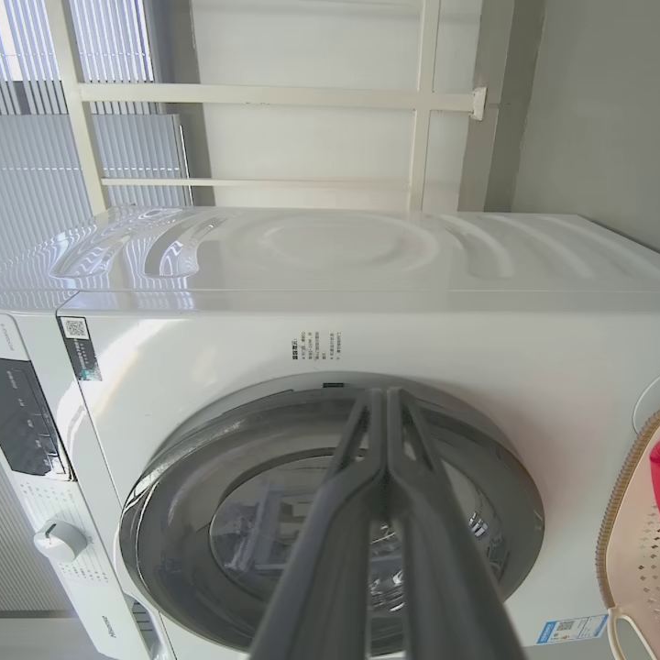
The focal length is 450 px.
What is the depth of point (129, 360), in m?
0.407
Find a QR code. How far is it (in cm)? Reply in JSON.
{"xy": [72, 324], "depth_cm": 38.6}
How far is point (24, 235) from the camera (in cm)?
116.3
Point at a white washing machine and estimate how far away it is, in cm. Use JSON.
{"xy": [170, 346], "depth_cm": 40.8}
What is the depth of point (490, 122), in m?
1.035
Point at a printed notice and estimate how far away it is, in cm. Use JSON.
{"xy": [317, 346], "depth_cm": 41.9}
